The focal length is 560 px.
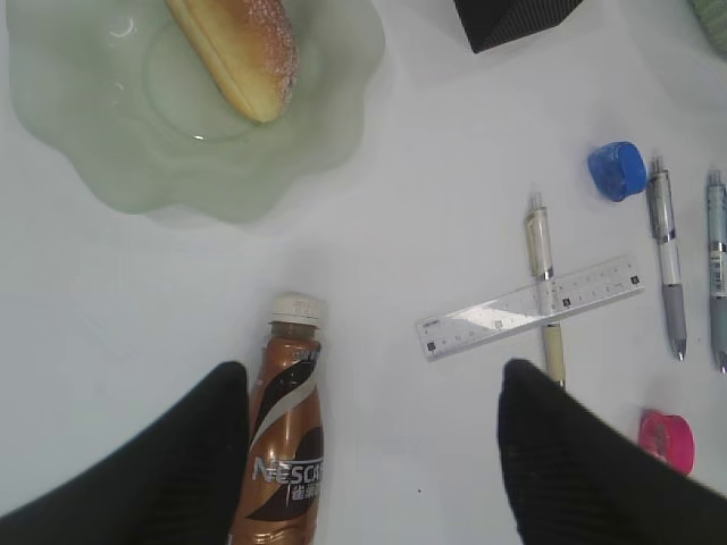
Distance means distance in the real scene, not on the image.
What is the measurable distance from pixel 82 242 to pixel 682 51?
0.456 metres

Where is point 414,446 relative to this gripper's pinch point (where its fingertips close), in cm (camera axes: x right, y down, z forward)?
(3.2, 10.2, 26.8)

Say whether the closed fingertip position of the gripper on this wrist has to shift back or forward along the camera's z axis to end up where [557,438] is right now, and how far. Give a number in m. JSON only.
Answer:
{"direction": "back", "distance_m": 0.031}

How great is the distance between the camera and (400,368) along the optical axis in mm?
391

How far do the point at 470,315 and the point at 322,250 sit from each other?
0.115 meters

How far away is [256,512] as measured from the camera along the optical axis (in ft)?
1.041

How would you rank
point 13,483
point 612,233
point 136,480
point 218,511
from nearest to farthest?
point 136,480 < point 218,511 < point 13,483 < point 612,233

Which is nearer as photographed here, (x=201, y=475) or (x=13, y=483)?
(x=201, y=475)

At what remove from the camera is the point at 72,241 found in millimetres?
372

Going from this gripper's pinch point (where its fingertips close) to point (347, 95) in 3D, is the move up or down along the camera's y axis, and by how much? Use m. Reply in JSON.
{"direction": "up", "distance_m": 0.132}

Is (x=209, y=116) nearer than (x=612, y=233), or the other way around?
(x=209, y=116)

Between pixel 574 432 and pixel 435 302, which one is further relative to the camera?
pixel 435 302

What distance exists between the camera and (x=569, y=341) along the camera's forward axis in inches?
15.96

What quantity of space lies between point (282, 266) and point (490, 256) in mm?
149

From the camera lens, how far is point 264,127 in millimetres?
386

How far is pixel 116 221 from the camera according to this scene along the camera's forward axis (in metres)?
0.376

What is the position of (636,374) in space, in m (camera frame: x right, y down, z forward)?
(0.198, 0.088, 0.410)

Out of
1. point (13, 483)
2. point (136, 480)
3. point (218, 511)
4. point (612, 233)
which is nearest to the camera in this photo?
point (136, 480)

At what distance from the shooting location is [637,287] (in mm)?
407

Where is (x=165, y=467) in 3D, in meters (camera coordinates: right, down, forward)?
(-0.028, 0.030, 0.078)

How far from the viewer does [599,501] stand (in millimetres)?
74

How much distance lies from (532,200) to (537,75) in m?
0.093

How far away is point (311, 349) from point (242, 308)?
0.064 m

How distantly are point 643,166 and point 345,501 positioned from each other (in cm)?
30.5

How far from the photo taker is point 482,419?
0.395 m

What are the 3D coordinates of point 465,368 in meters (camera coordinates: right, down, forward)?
(0.071, 0.081, 0.396)

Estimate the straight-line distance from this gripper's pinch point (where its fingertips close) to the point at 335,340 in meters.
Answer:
0.269
